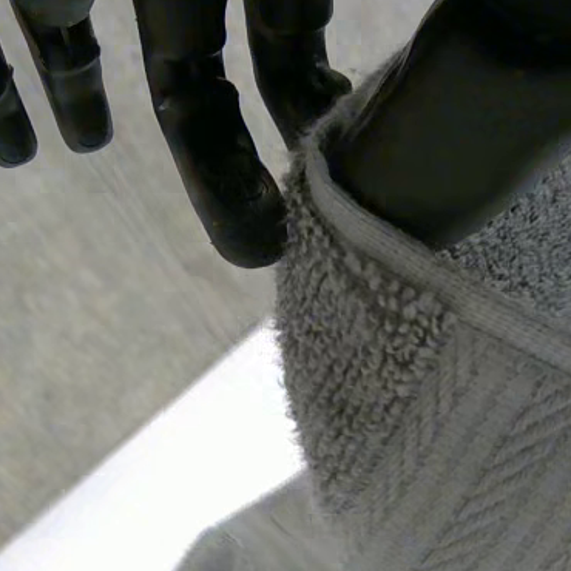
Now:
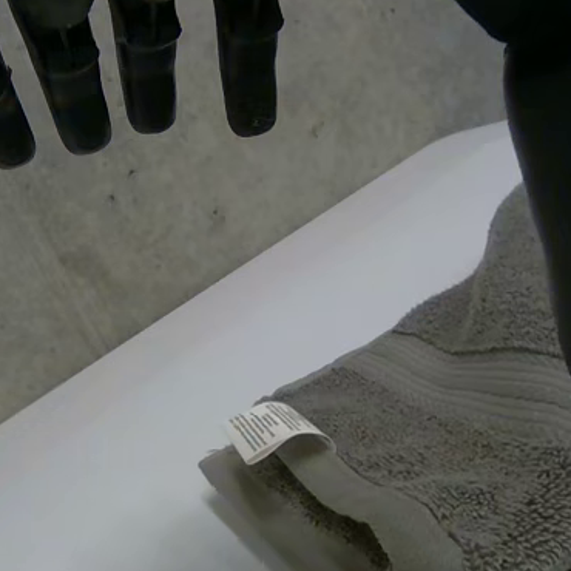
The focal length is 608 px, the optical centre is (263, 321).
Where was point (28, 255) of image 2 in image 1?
[158, 266]
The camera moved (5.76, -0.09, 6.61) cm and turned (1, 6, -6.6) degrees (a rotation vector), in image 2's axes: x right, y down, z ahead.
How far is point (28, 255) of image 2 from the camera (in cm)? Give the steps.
In image 1: (158, 266)
Lens distortion: small
With the camera's turn undone = (158, 266) rotated by (-1, -6, 6.6) degrees = (98, 260)
Parallax in x = 98 − 28 = 70 px
Pixels from centre = 98 − 263 = -165 px
Depth = (focal length × move right − pixels from centre × move ahead) / parallax = (608 × 5.76 − (-165) × 6.61) / 70 = (3502.08 − (-1090.65)) / 70 = 4592.73 / 70 = 65.6 cm
